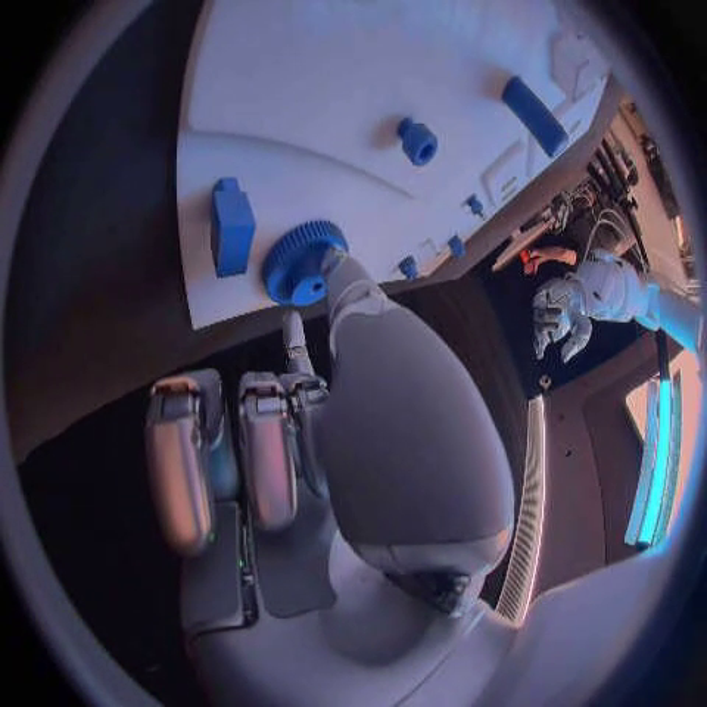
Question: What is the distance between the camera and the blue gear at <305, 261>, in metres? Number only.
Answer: 0.111

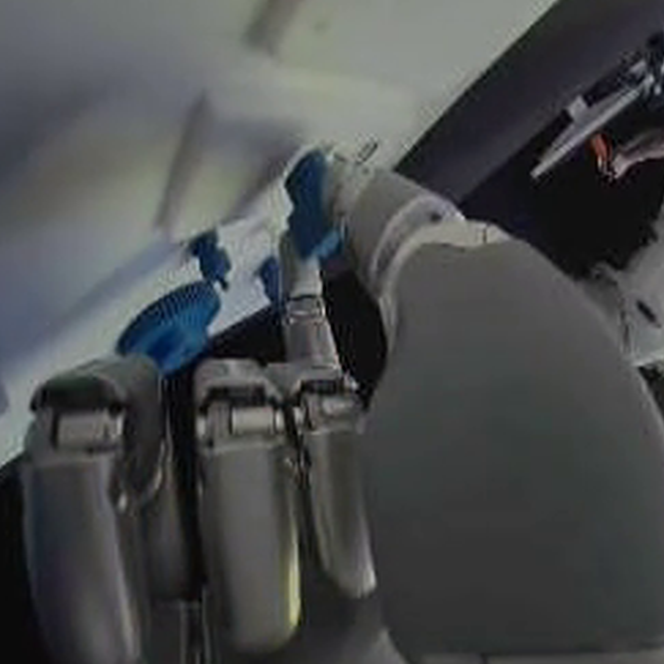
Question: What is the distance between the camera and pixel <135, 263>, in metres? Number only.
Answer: 0.137

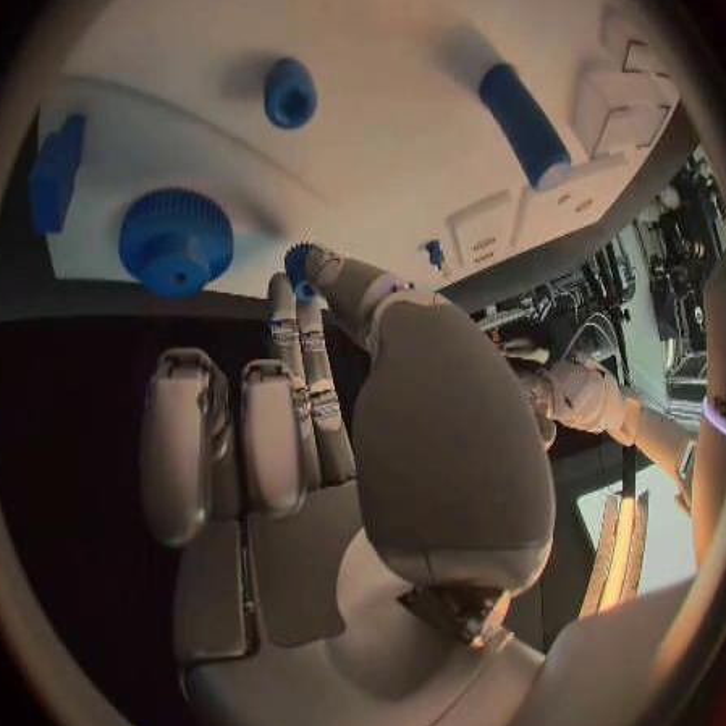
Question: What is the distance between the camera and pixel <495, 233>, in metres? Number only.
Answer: 0.171

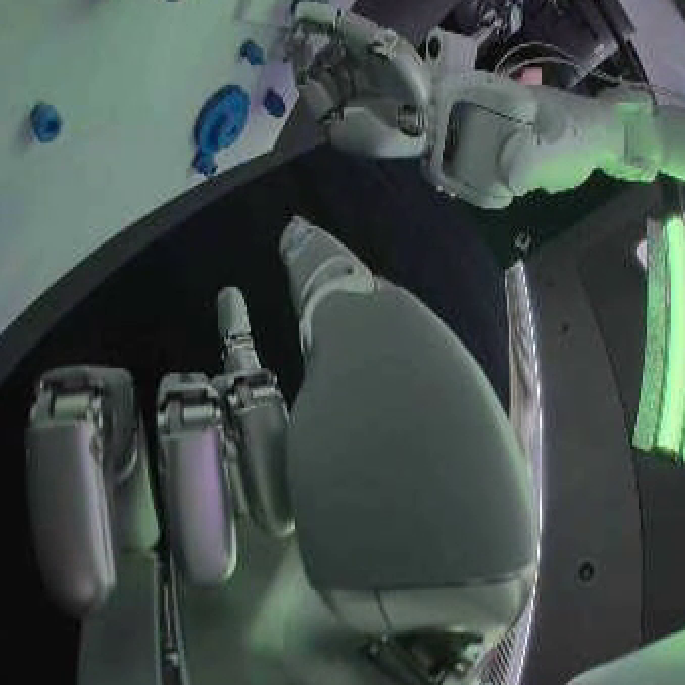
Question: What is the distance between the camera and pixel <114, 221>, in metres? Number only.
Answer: 0.178

